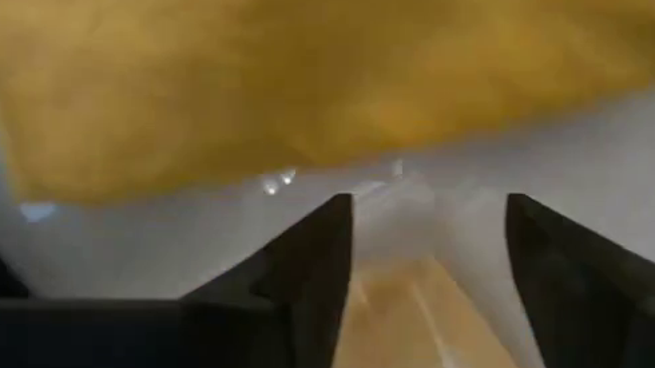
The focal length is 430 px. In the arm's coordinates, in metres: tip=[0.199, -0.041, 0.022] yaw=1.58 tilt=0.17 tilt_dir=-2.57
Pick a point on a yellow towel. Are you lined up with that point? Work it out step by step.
Yellow towel: pixel (233, 36)
Going straight down, the gripper lands at: (435, 165)
Error right in the image ≈ -0.072 m
Error up in the image ≈ 0.046 m
Image right, in the arm's axes = (cos(yaw), sin(yaw)) = (cos(1.58), sin(1.58)) = (-0.009, 1.000)
Image up, in the arm's axes = (-sin(yaw), cos(yaw)) = (-1.000, -0.009)
Move = error right * image right + error up * image up = -0.072 * (-0.009, 1.000) + 0.046 * (-1.000, -0.009) = (-0.045, -0.072) m
Goal = tip + move = (0.199, -0.041) + (-0.045, -0.072) = (0.154, -0.113) m
Length of the move = sqrt((-0.045)^2 + (-0.072)^2) = 0.085 m
Lined up (within 0.02 m)? 0.085 >= 0.02, so no
